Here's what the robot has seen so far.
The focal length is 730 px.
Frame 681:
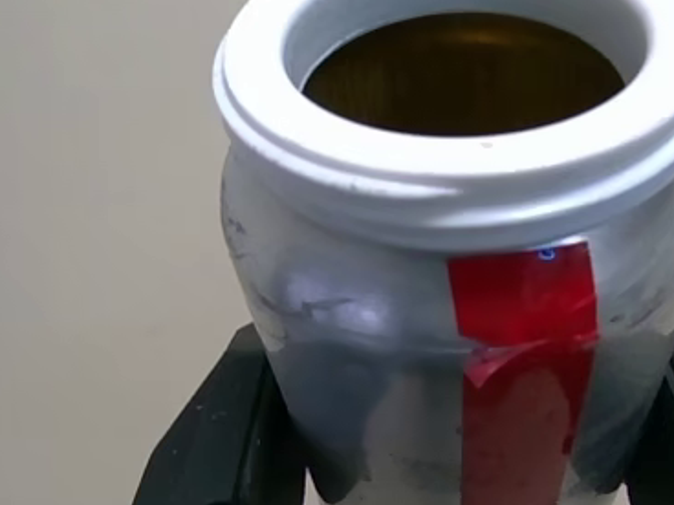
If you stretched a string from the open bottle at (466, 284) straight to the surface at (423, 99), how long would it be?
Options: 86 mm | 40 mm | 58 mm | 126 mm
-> 40 mm
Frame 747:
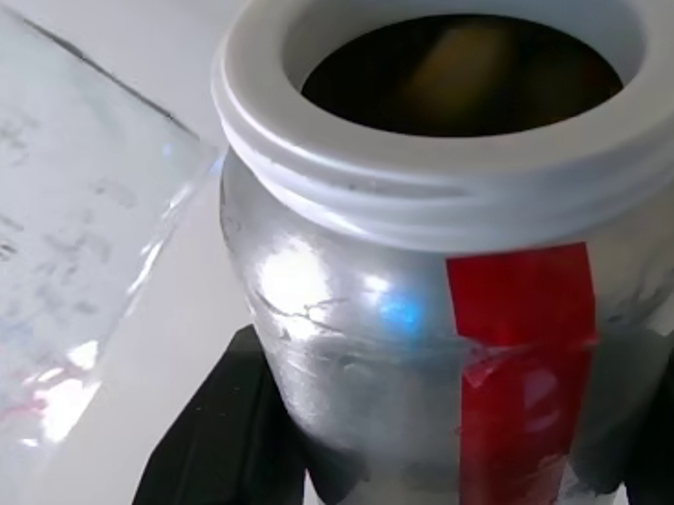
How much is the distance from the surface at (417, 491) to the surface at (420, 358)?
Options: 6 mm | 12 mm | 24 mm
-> 24 mm
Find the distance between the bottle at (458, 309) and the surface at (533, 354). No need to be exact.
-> 9 mm
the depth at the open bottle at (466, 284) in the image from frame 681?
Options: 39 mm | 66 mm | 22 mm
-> 66 mm
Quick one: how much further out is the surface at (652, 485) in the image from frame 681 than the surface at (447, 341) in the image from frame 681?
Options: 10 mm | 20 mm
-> 20 mm
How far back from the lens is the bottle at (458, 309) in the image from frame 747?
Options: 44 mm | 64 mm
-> 64 mm
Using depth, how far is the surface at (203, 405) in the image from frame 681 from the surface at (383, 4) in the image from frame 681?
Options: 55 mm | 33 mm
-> 55 mm
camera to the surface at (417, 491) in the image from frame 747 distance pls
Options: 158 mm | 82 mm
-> 82 mm
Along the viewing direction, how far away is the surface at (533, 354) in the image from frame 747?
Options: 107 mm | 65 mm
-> 65 mm
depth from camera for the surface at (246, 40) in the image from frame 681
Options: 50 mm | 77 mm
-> 77 mm
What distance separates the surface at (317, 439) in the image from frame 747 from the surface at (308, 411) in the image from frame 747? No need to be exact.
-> 6 mm
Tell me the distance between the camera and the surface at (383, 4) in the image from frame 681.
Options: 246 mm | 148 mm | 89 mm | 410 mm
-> 89 mm
